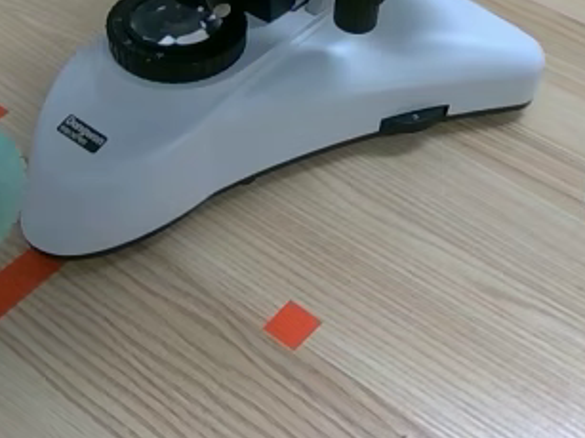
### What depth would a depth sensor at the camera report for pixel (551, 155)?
42.8 cm

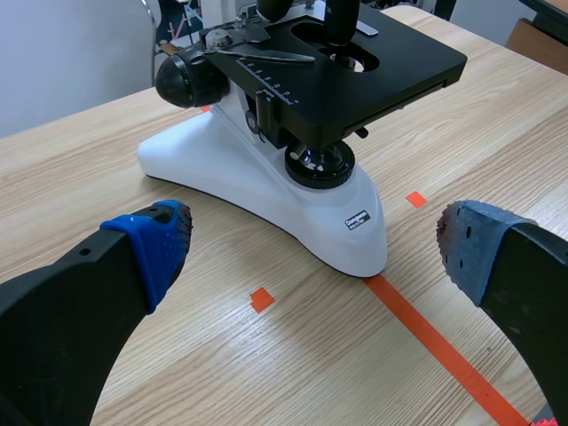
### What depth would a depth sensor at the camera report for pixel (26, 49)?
111.5 cm

